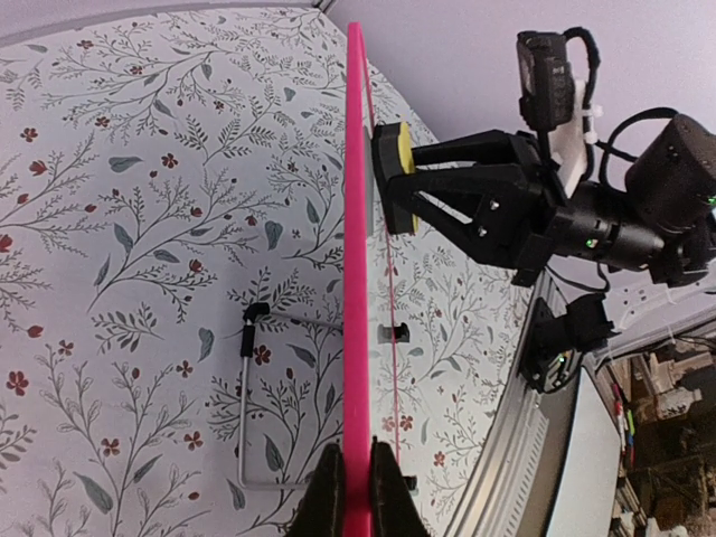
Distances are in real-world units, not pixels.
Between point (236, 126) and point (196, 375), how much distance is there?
0.887ft

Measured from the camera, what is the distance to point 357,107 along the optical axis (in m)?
0.14

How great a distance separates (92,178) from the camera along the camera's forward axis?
0.27 metres

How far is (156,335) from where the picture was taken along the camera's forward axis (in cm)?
25.8

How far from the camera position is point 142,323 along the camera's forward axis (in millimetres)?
255

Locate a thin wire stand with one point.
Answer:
[244,392]

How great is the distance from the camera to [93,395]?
0.692 feet

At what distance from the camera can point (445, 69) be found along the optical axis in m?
0.65

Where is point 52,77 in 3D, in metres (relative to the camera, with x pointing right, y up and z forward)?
(-0.304, 0.187, 0.267)

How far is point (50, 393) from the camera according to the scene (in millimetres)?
192

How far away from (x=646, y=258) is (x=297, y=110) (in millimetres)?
428

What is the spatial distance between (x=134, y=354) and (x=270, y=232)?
17.4 cm

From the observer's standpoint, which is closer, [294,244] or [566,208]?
[566,208]

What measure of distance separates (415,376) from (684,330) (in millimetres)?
680

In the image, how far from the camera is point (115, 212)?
273mm

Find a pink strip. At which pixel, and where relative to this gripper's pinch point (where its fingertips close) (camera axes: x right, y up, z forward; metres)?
(356, 256), offset (0.000, 0.054, 0.011)

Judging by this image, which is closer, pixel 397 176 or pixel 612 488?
pixel 397 176

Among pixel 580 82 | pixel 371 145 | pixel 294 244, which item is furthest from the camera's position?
pixel 294 244

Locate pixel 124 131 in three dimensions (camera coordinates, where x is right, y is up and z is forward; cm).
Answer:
(-21.9, 12.6, 30.4)
